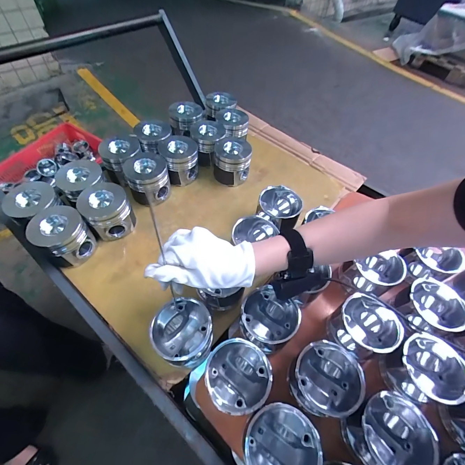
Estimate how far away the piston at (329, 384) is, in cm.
40.5
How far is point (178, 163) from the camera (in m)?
0.632
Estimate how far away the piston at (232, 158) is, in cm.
68.7
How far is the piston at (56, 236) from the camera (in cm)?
51.8
